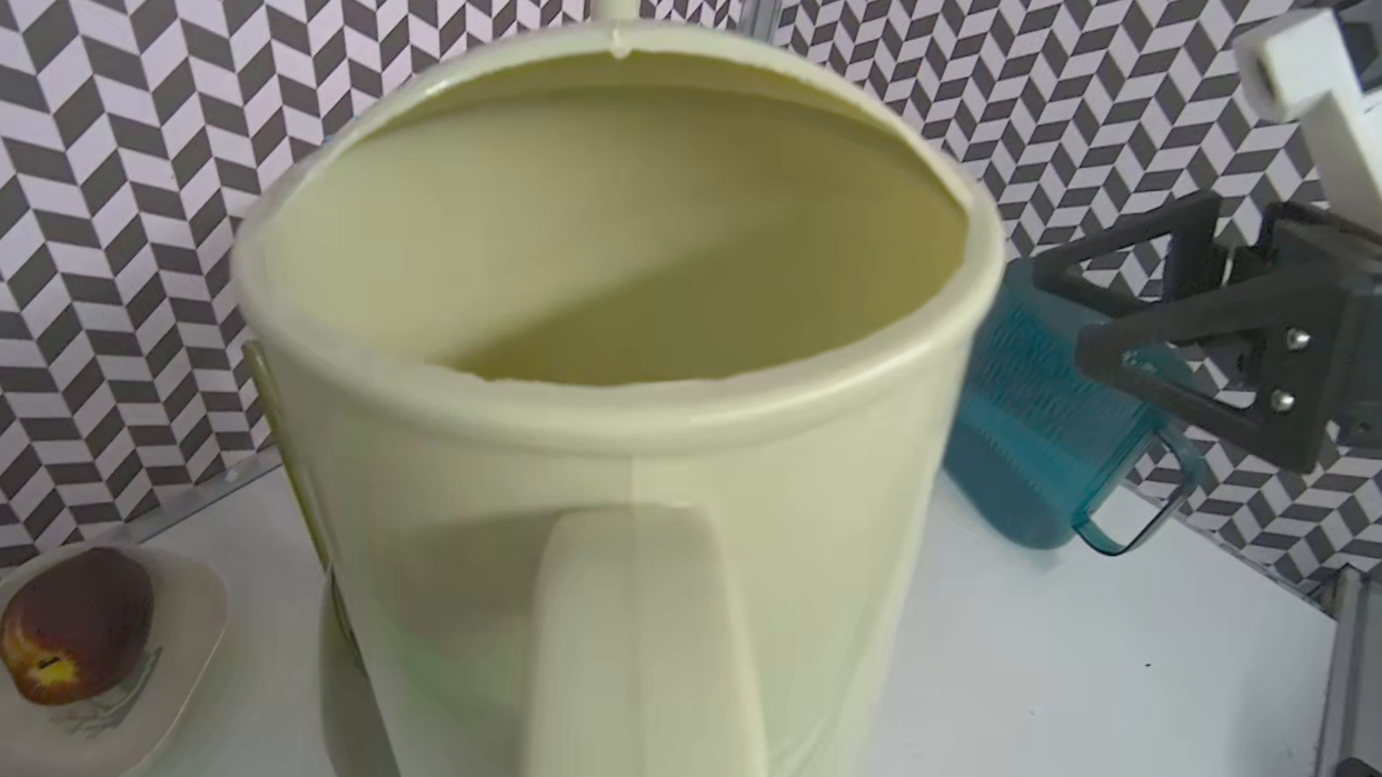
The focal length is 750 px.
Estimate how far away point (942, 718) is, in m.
0.512
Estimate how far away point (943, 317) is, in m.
0.089
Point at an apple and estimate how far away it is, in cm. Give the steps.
Location: (77, 616)
Endpoints: (50, 567), (110, 688)
Size in the image = √((110 - 50)² + (688 - 567)²) = 135 px
Actual size ≈ 7.7 cm
Depth = focal length × actual size / size in the image = 750 × 7.7 / 135 = 42.8 cm
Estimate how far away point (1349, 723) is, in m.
0.538
